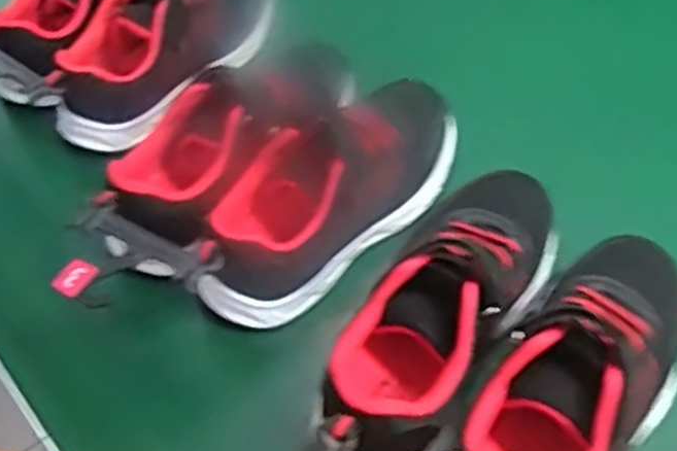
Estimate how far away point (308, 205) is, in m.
0.526
